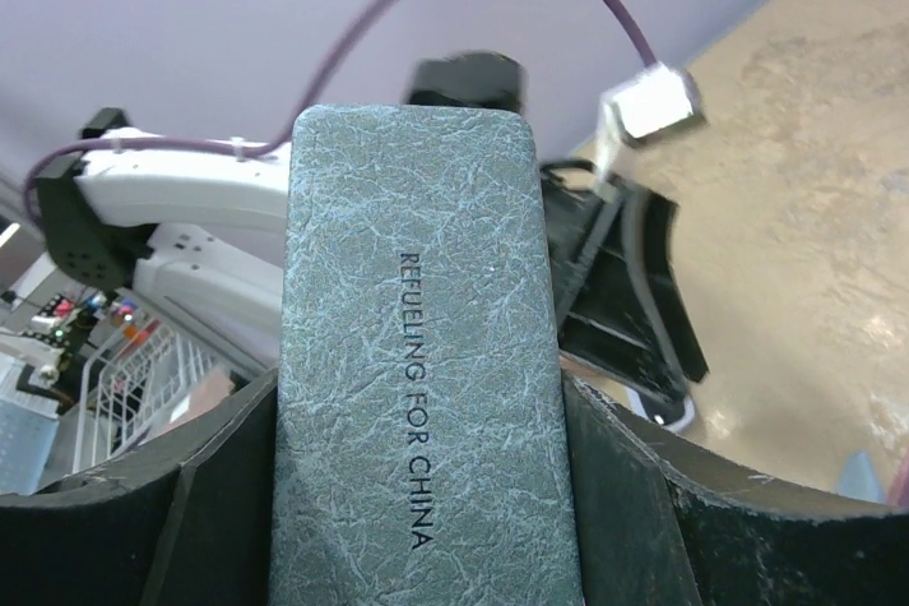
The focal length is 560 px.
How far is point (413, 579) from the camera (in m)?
0.111
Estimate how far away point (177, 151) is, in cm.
40.7
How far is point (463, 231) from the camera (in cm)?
13.8
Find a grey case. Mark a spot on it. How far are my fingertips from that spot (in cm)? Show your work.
Where the fingertips would meet: at (422, 412), depth ≈ 14.8 cm
Grey case: at (425, 496), depth ≈ 11.7 cm
Ahead = object depth − fingertip depth = 11.7 − 14.8 = -3.1 cm
Right of the fingertips ≈ 0.1 cm
Down from the fingertips ≈ 1.2 cm
Straight-line distance = √(ahead² + right² + down²) = √((-3.1)² + 0.1² + 1.2²) = 3.3 cm
